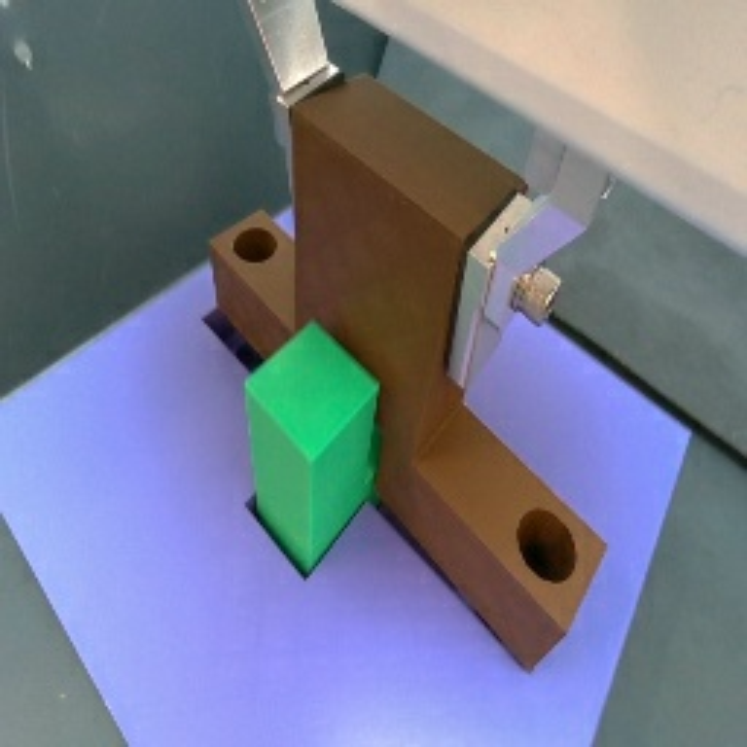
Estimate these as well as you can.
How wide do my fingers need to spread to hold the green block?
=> 39 mm.
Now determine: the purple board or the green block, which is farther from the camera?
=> The purple board.
